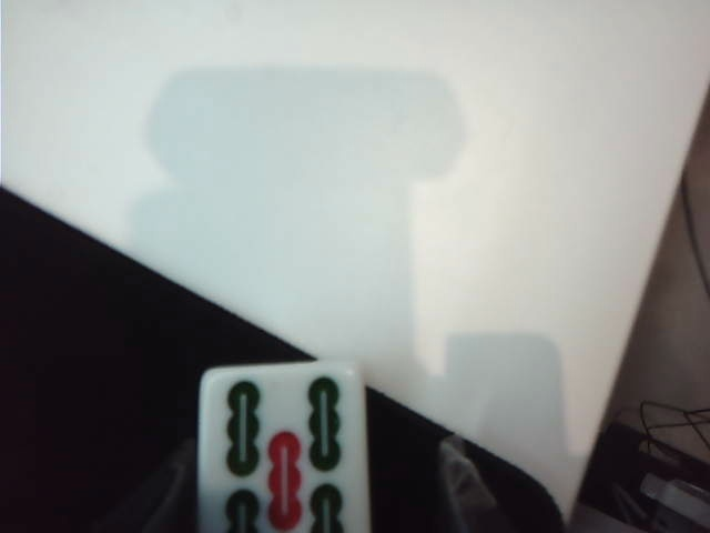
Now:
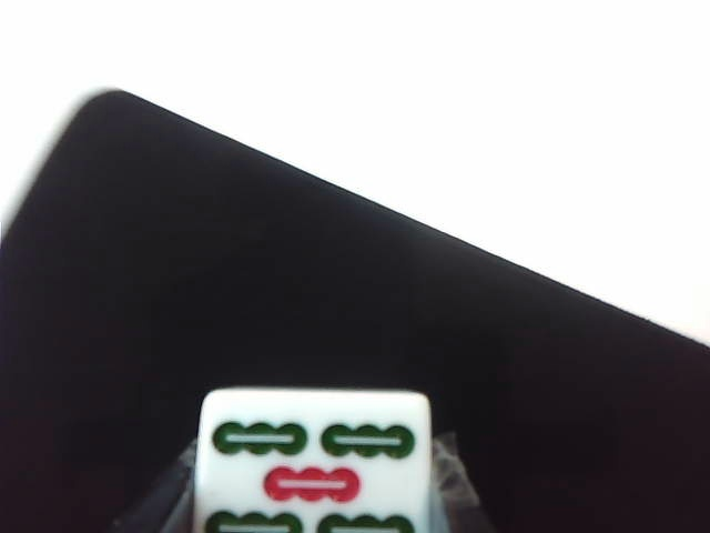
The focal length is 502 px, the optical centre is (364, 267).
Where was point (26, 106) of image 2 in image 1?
out of view
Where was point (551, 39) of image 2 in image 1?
out of view
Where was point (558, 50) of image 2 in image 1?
out of view
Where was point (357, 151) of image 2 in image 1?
out of view
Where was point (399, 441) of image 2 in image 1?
moved
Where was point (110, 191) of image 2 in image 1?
out of view
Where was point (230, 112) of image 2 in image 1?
out of view
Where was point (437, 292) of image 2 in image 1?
[69, 343]
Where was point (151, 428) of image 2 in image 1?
out of view
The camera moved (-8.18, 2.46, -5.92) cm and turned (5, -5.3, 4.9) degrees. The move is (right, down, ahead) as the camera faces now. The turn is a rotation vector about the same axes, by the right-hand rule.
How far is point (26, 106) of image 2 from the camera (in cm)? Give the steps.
In image 1: out of view, so can't triangulate
Depth by eye ≈ 19.9 cm
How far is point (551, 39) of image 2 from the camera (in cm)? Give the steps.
In image 1: out of view, so can't triangulate
Depth by eye ≈ 20.6 cm
